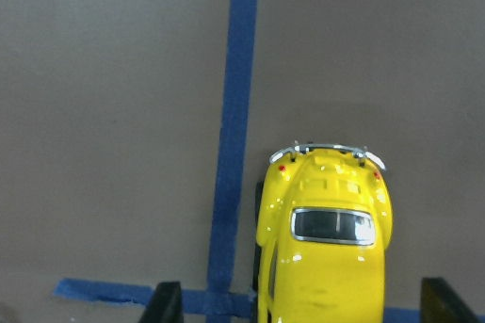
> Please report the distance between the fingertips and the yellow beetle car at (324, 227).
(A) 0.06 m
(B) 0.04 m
(B) 0.04 m
